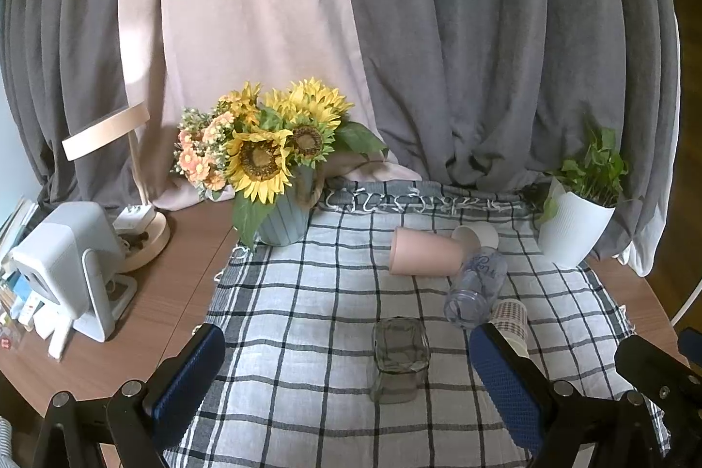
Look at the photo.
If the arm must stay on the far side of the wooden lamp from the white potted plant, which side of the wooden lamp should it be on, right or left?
left
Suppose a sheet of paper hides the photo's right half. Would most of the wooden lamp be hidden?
no
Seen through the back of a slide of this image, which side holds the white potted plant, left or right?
left
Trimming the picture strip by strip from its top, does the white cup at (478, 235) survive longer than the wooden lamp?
yes
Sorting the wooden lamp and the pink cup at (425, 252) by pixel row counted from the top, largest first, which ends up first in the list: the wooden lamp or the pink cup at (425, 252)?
the pink cup
